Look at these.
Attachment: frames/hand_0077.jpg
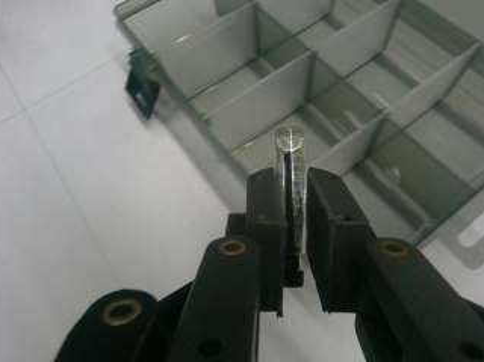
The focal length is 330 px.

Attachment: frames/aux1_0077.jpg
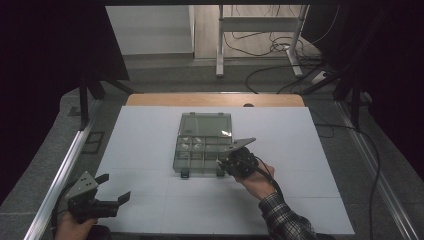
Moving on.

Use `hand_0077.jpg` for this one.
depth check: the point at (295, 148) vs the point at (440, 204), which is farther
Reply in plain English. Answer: That's the point at (440, 204).
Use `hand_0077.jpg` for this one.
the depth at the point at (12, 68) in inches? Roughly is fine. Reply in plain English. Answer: Depth: 9in.
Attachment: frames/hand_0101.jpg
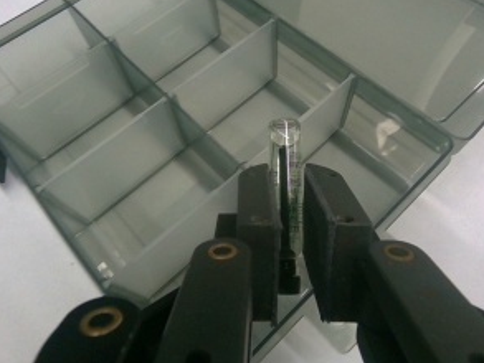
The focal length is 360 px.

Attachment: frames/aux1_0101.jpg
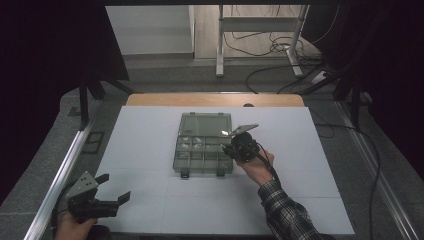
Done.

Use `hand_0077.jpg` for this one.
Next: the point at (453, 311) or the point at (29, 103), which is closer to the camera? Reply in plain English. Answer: Looks like the point at (453, 311).
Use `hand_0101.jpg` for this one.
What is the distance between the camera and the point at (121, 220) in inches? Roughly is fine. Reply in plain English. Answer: Estimated at 7in.
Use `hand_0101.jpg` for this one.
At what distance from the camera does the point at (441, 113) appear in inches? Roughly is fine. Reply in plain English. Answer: It's roughly 7in from the lens.
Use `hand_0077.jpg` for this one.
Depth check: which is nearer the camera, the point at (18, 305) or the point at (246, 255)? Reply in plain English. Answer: I'd say the point at (246, 255).
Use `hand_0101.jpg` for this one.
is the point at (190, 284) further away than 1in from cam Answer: yes
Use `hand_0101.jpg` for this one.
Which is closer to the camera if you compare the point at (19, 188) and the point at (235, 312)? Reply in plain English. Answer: Should be the point at (235, 312).
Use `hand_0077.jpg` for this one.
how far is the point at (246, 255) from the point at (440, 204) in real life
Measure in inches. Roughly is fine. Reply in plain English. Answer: Roughly 5in.
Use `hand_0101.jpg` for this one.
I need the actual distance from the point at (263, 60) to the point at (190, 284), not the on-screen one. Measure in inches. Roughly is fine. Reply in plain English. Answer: ~6in
